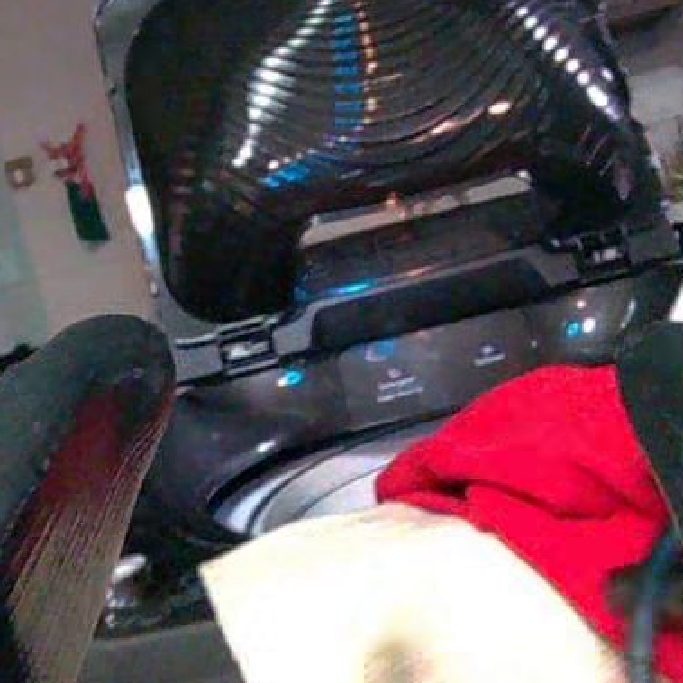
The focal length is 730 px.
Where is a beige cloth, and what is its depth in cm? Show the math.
Position in the image: (390, 606)
Opposite edges: (215, 607), (570, 607)
Apparent span = 570 − 215 = 355 px
True span ≈ 12.3 cm
Depth = focal length × true span ÷ apparent span = 730 × 12.3 ÷ 355 = 25.3 cm
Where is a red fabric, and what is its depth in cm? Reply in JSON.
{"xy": [541, 465], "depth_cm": 26.0}
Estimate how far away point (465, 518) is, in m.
0.28
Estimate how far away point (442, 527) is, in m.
0.27
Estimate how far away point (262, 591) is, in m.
0.27
